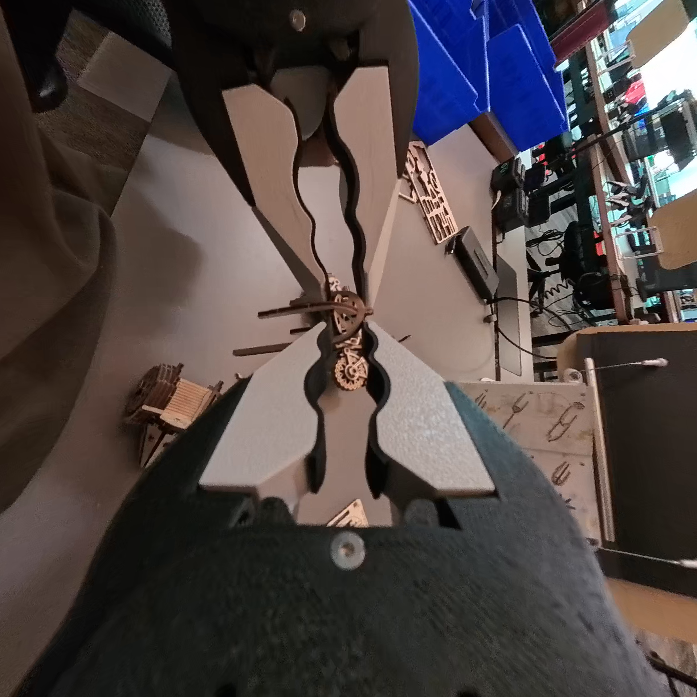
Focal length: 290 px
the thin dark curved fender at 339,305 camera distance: 14.3 cm
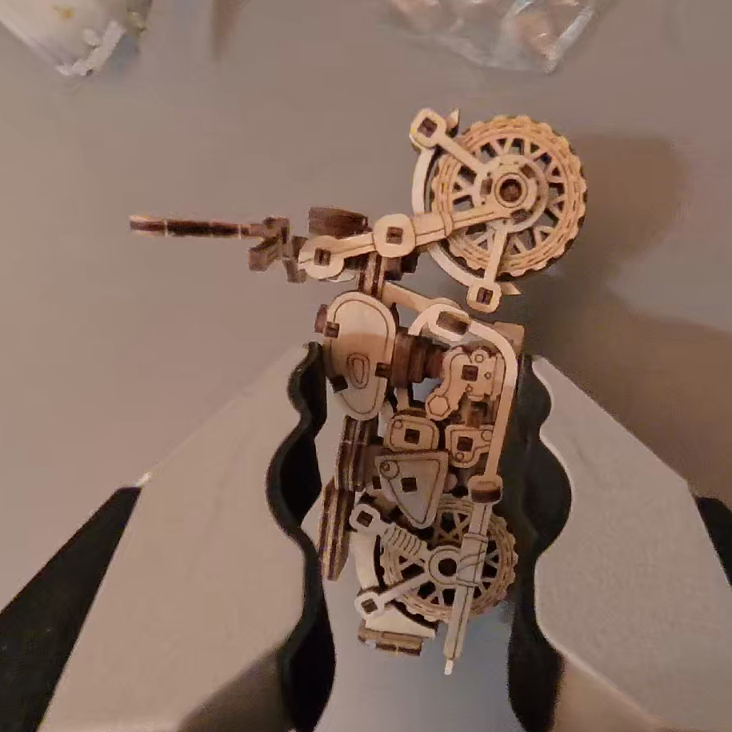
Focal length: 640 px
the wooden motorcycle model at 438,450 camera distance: 13.8 cm
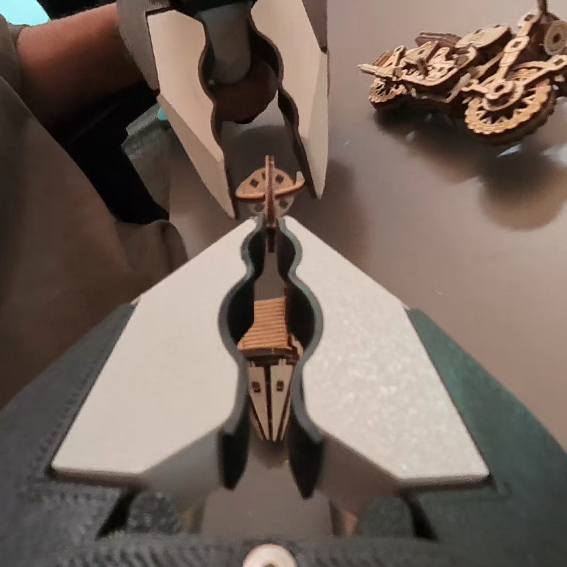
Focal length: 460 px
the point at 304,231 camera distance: 12.2 cm
